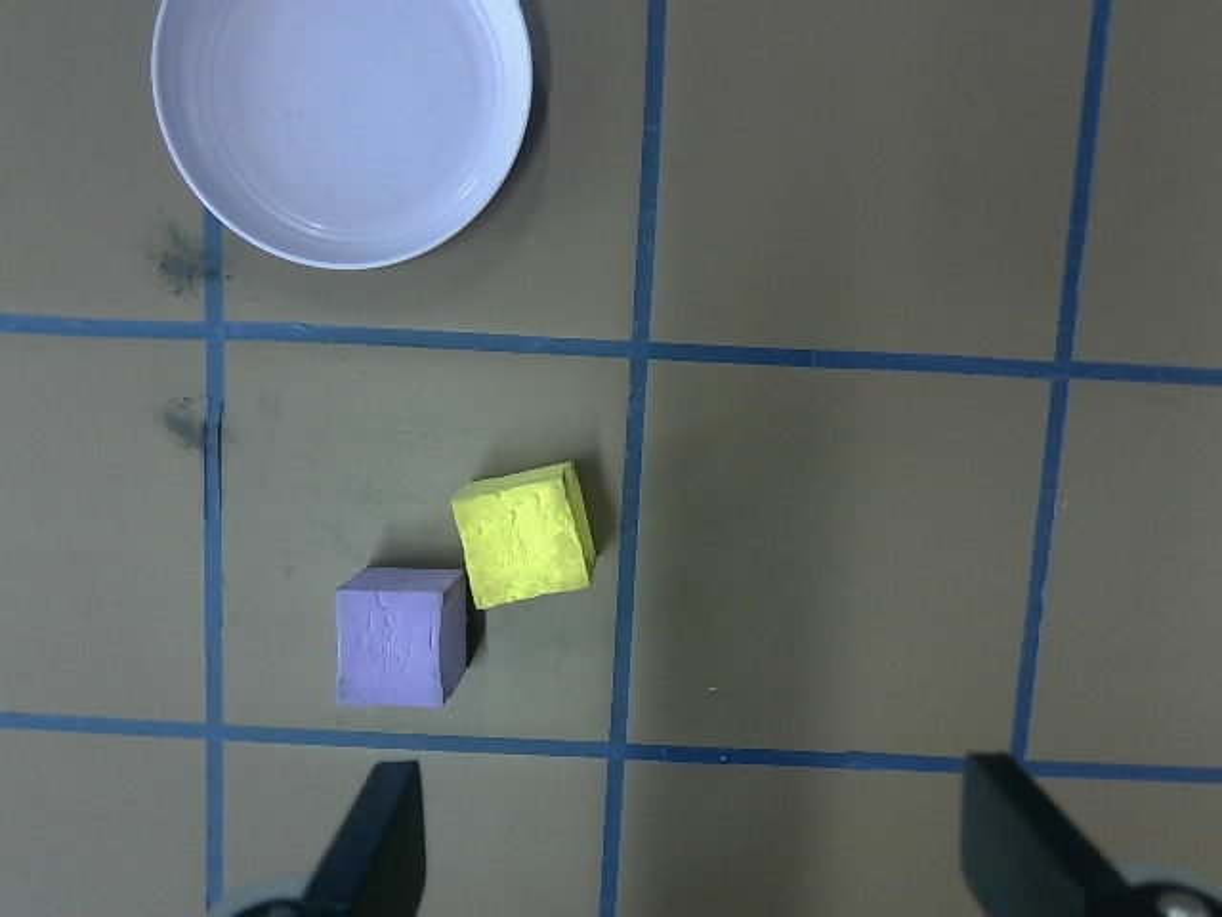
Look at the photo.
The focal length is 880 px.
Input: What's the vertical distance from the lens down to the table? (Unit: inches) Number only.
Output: 20
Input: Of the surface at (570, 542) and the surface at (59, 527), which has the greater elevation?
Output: surface at (570, 542)
